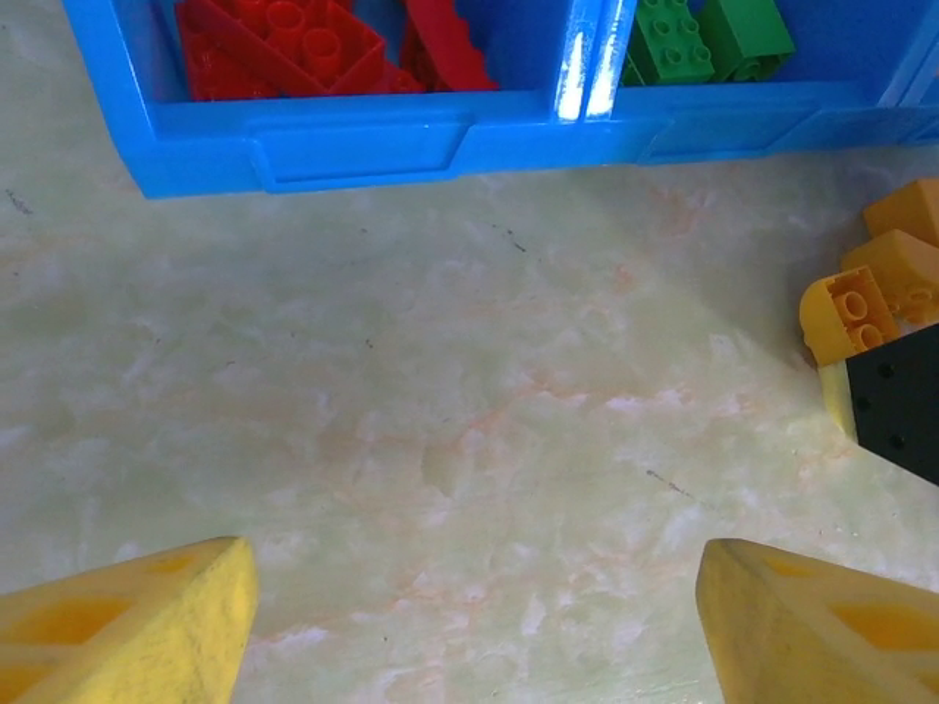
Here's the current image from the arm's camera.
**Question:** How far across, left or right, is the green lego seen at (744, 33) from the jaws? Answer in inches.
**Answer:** 4.9 inches to the right

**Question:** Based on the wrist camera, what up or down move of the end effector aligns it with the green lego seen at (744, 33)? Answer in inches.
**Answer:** 2.9 inches up

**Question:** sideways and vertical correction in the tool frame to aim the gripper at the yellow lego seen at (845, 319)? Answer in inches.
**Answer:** 6.3 inches to the right and 1.4 inches down

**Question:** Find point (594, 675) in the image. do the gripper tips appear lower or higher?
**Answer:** higher

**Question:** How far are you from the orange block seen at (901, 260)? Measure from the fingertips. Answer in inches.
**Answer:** 10.6 inches

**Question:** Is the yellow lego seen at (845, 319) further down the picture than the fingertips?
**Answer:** no

